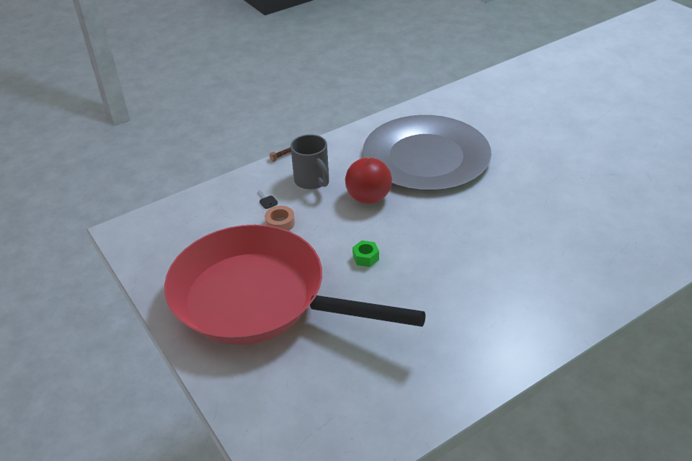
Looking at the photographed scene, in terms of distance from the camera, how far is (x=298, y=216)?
129.2 centimetres

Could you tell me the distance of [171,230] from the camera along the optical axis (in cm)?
127.4

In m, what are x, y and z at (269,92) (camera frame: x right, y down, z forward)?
(-0.305, -0.554, 2.960)

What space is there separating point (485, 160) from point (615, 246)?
0.956 feet

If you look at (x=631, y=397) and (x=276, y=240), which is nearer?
(x=276, y=240)

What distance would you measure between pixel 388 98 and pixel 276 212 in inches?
67.47

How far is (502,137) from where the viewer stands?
57.07 inches

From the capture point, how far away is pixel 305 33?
10.933 feet

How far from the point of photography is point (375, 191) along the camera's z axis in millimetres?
1265

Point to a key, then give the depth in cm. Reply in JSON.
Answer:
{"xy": [267, 201], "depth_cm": 132.1}

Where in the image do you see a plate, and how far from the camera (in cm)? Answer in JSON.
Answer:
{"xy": [429, 151], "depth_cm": 141.6}

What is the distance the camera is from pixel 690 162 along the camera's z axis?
4.497 ft

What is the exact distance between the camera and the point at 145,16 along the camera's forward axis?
3520 millimetres

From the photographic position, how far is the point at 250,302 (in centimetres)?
113.7

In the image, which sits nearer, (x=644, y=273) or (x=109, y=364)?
(x=644, y=273)

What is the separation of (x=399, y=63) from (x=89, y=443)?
1990mm

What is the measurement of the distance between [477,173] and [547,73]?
1.404 feet

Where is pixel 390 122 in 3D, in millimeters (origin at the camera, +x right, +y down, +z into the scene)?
(89, -216, 1476)

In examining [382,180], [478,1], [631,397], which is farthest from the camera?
[478,1]
